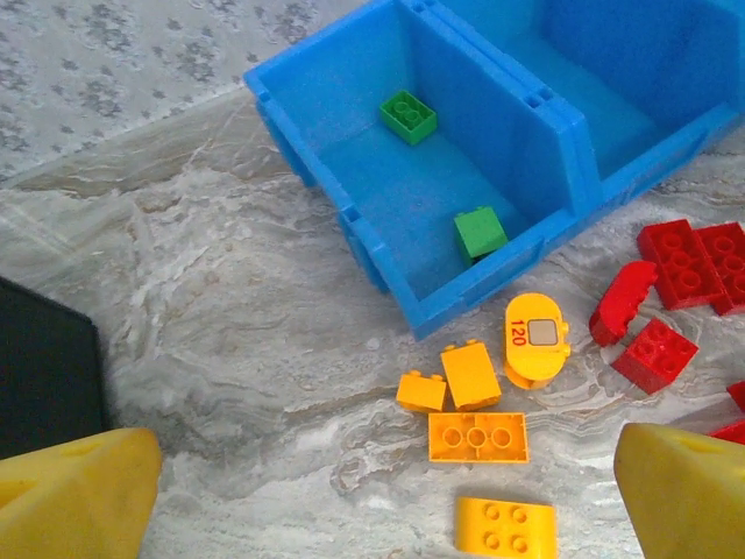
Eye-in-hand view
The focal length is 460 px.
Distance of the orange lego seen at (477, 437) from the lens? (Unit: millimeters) Depth: 310 mm.
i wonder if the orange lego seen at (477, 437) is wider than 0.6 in yes
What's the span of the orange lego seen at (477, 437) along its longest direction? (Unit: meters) Maybe 0.066 m.
